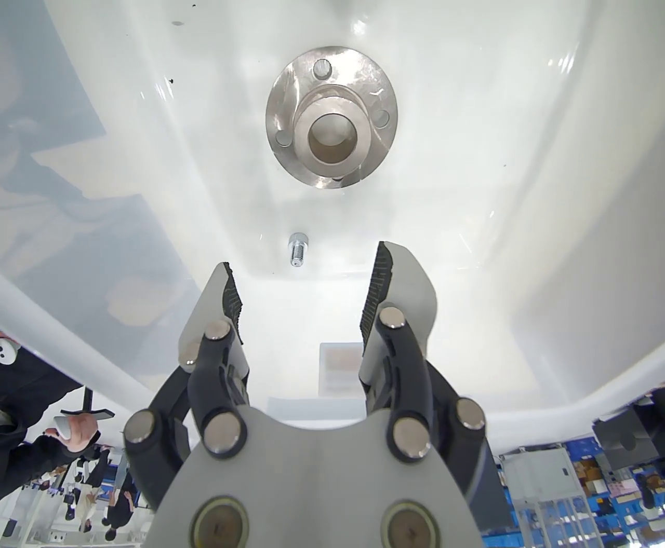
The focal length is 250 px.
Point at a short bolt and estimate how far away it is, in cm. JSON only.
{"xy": [296, 249], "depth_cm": 15.0}
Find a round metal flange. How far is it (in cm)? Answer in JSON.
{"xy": [331, 117], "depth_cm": 9.3}
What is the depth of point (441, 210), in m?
0.140
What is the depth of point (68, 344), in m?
0.067
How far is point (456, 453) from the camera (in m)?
0.060
